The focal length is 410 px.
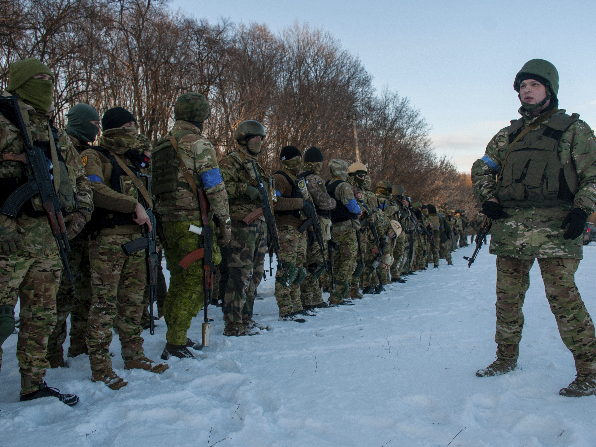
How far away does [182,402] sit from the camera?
2.59 m

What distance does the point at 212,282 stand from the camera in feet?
12.2

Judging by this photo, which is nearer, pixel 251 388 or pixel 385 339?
pixel 251 388

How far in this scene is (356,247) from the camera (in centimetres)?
668

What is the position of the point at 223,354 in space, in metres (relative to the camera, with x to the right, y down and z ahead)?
(-0.67, 1.16, 3.68)

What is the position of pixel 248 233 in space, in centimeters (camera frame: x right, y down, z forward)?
(-54, 11, 451)

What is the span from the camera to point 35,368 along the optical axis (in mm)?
2600

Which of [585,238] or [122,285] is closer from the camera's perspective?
[122,285]

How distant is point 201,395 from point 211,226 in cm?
157

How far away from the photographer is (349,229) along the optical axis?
22.0 feet

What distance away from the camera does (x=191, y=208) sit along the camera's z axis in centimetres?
369

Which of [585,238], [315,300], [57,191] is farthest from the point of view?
[585,238]

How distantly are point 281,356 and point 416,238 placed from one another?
9251 millimetres

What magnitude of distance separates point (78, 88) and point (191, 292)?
465 inches

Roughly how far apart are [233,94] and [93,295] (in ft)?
56.9

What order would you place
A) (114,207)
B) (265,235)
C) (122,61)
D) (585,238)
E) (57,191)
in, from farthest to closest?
(585,238) → (122,61) → (265,235) → (114,207) → (57,191)

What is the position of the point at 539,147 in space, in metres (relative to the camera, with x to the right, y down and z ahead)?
(1.69, -0.53, 2.92)

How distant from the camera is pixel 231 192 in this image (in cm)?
447

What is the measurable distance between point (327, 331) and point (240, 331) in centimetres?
95

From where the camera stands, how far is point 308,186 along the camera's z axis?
5924mm

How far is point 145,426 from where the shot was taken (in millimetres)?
2280

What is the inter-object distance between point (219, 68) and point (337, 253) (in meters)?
14.8

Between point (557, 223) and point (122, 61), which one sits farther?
point (122, 61)
